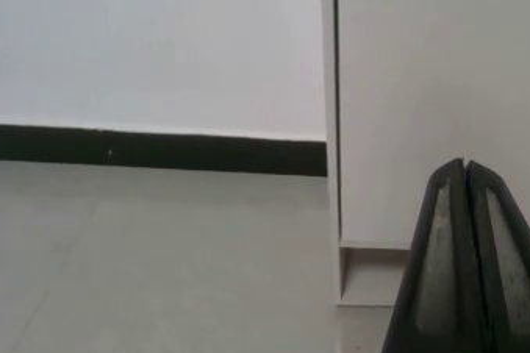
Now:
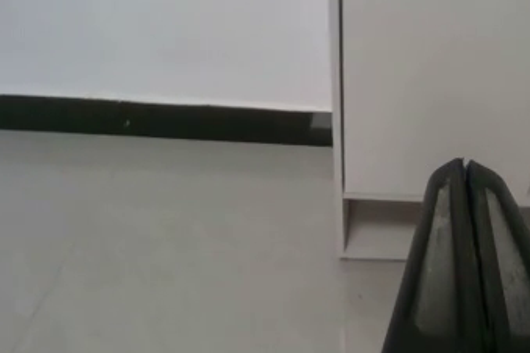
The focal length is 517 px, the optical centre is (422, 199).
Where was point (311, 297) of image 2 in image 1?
[305, 350]
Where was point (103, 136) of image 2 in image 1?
[85, 166]
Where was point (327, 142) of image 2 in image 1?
[323, 171]
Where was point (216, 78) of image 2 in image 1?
[205, 107]
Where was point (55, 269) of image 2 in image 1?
[26, 318]
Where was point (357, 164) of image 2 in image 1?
[354, 207]
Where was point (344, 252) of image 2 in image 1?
[341, 299]
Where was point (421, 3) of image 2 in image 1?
[427, 46]
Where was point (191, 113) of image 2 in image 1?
[179, 142]
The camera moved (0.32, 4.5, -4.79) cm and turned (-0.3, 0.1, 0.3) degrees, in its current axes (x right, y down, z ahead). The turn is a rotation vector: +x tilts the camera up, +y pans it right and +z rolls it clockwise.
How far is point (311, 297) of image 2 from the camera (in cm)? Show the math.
In image 1: (305, 350)
Lens distortion: small
With the camera's turn undone = (305, 350) rotated by (0.3, -0.1, -0.3) degrees = (305, 348)
Disparity in y = 348 - 297 = 51 px
Pixels from centre = 348 - 199 = 149 px
Depth = (focal length * move down - pixels from centre * move ahead) / disparity = (517 * 4.5 - 149 * (-4.79)) / 51 = (2326.5 - (-713.71)) / 51 = 3040.21 / 51 = 59.6 cm
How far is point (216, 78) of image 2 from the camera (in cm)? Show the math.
In image 1: (205, 107)
Lens distortion: small
With the camera's turn undone = (205, 107) rotated by (0.3, -0.1, -0.3) degrees = (203, 105)
Disparity in y = 105 - 78 = 27 px
Pixels from centre = 105 - 199 = -94 px
Depth = (focal length * move down - pixels from centre * move ahead) / disparity = (517 * 4.5 - (-94) * (-4.79)) / 27 = (2326.5 - 450.26) / 27 = 1876.24 / 27 = 69.5 cm
